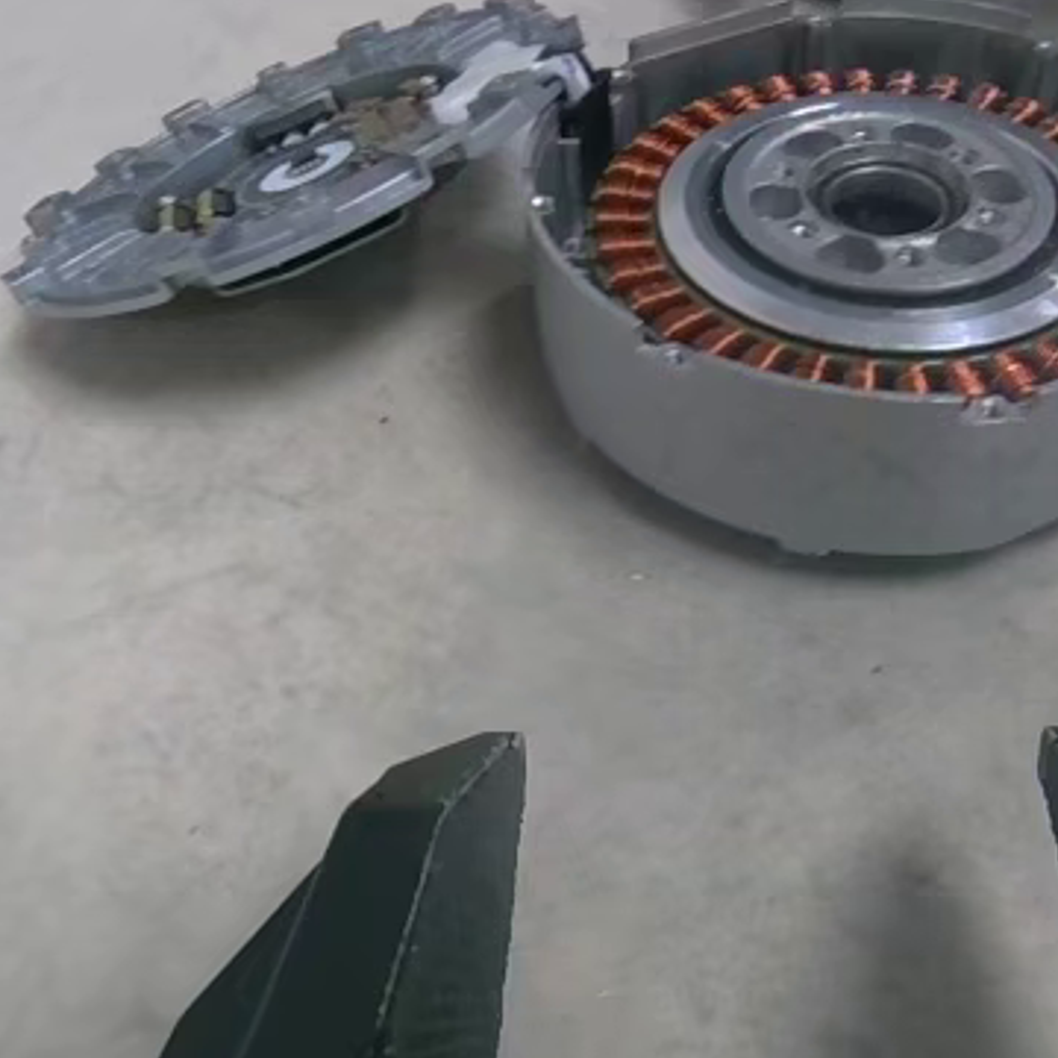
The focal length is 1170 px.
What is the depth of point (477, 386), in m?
0.138
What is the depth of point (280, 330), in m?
0.145
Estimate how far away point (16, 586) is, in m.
0.122
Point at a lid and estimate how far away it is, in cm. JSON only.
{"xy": [260, 154], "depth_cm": 15.8}
